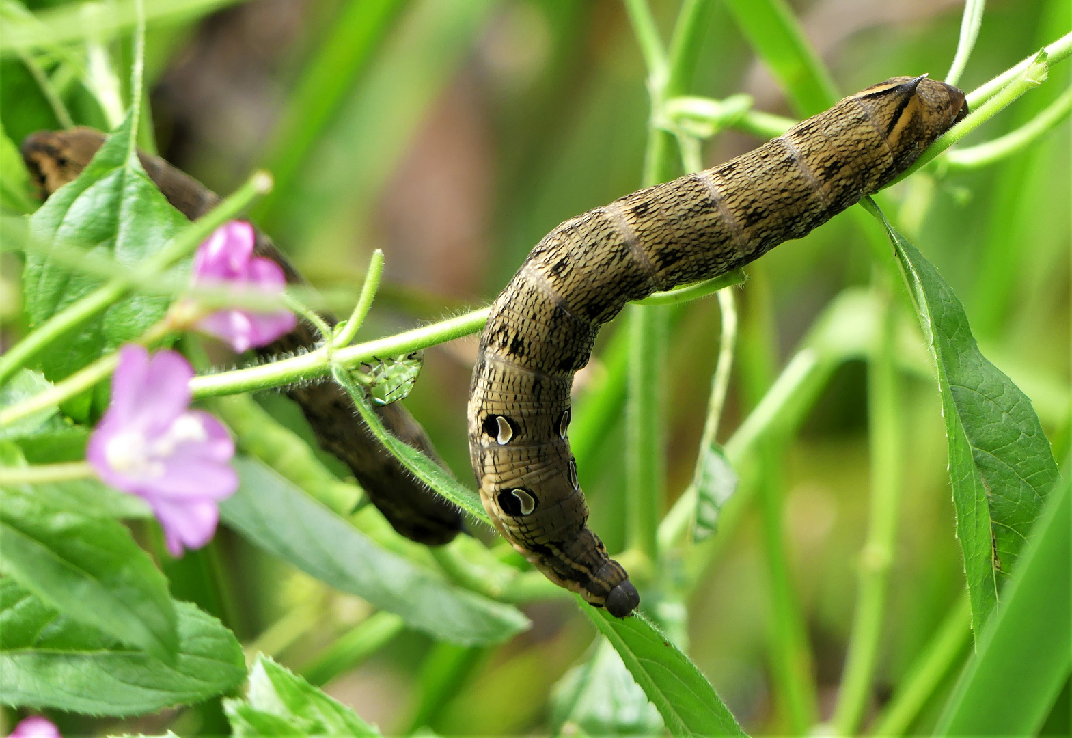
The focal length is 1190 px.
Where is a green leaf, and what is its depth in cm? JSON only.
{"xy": [979, 438], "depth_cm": 13.4}
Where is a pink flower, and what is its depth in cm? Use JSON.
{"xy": [163, 447], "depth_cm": 10.3}
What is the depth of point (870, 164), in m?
0.147
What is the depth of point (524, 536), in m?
0.154
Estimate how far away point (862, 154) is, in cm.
14.7
